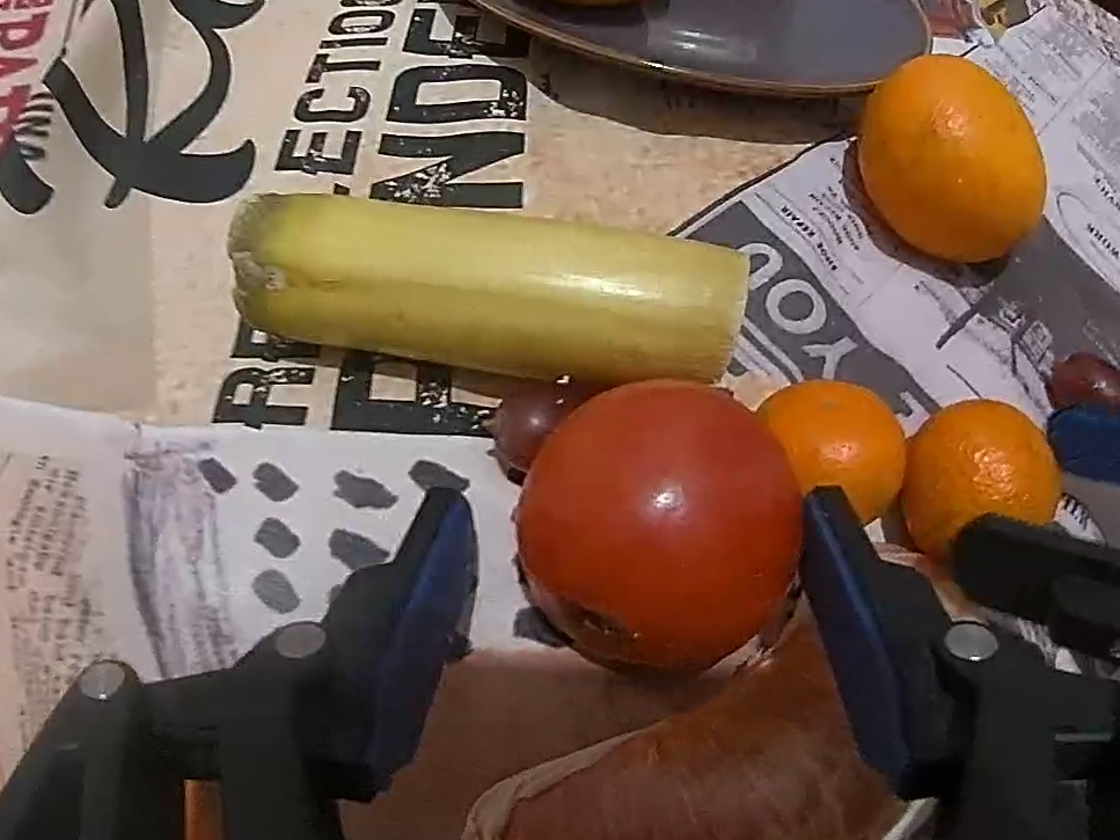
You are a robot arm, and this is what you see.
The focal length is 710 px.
Does nudging the pinkish fruit wedge on its right side, as the camera sees it, move it farther or closer, relative to the large orange located at (950,153)?
farther
With zero at the image's left edge, would a horizontal ruler reading at the pinkish fruit wedge exceed one at the large orange located at (950,153)?
no
If this photo were flipped left to right, which half would the part of the dark plate located at (753,37) appear in, right or left?
left
If the large orange located at (950,153) were moved to exactly where the pinkish fruit wedge is, would it look smaller in the photo?
no
